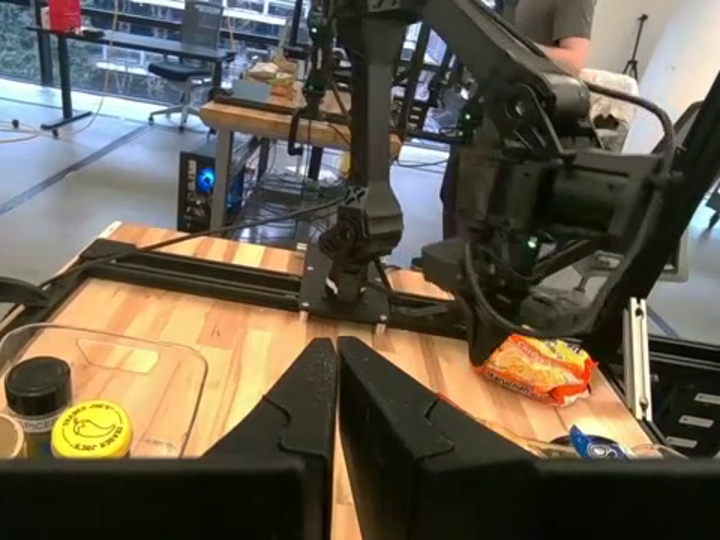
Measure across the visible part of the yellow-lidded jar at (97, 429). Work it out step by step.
Real span ≈ 4.9 cm
Edges: (51, 429), (131, 429)
Span in pixels = 131 - 51 = 80 px
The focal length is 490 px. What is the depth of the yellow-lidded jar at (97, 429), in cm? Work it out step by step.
Distance from the camera = focal length × real span / span in pixels = 490 × 4.9 / 80 = 30.0 cm
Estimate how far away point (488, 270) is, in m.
0.44
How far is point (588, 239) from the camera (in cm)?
40.7
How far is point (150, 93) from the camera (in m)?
4.60
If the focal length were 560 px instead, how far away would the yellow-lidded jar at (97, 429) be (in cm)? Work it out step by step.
Distance from the camera = focal length × real span / span in pixels = 560 × 4.9 / 80 = 34.3 cm
